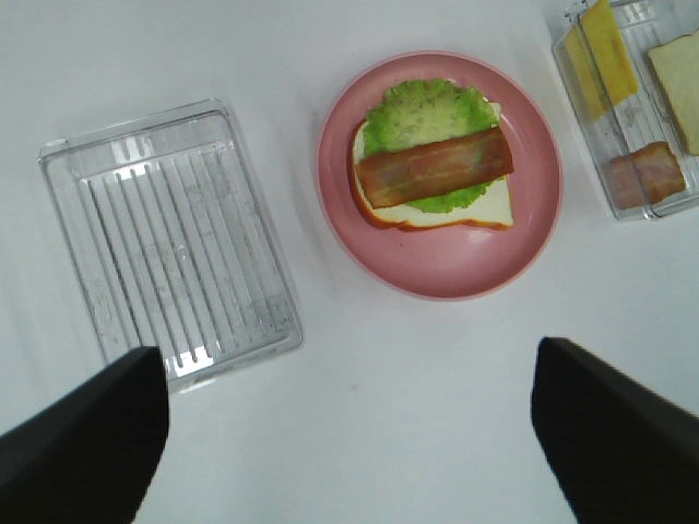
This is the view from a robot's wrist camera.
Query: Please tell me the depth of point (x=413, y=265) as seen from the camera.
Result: Roughly 45.0 centimeters from the viewpoint.
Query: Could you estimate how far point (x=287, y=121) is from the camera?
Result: Estimated at 45.4 centimeters.
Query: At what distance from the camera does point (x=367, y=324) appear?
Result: It's roughly 44.3 centimeters from the lens.
